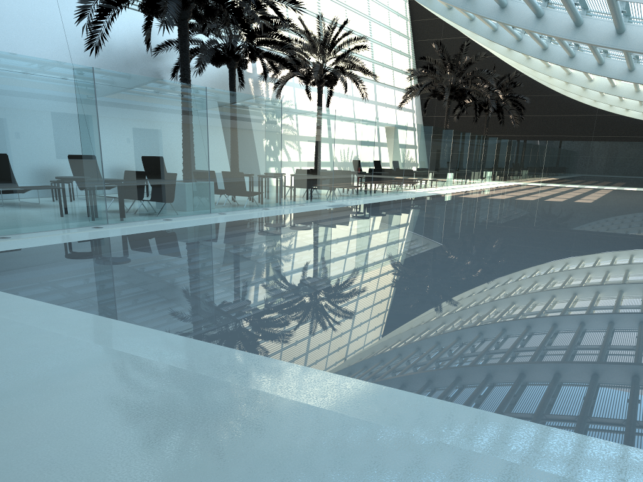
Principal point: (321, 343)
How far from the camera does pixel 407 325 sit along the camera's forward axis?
4787mm

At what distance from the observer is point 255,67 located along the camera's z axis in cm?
2337

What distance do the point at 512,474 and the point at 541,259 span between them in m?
6.52

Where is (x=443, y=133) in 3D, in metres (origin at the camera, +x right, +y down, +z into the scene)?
(5.49, -9.39, 24.61)

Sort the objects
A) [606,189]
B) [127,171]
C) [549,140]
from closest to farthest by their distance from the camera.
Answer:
[127,171]
[606,189]
[549,140]

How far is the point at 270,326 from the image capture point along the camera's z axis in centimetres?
465

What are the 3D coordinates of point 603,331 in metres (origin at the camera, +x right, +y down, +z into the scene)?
(2.46, -0.10, 4.78)

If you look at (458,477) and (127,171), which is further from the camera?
(127,171)

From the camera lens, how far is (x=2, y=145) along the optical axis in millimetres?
8291

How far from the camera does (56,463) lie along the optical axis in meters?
2.45

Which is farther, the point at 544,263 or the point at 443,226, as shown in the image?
the point at 443,226

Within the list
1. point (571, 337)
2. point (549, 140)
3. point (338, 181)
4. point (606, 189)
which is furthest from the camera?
point (549, 140)

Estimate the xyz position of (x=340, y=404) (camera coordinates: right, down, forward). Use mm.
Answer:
(111, 358, 3175)

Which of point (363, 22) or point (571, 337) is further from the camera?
point (363, 22)

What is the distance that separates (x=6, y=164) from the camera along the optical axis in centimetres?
839

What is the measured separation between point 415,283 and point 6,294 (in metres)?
4.31

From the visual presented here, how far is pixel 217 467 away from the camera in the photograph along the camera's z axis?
2.46 metres

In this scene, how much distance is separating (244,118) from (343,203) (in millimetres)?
4582

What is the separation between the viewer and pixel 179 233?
32.0 ft

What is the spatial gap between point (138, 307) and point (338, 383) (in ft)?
8.12

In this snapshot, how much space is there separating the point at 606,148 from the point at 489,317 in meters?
34.5

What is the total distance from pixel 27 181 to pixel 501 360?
809 centimetres

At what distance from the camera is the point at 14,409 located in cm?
294
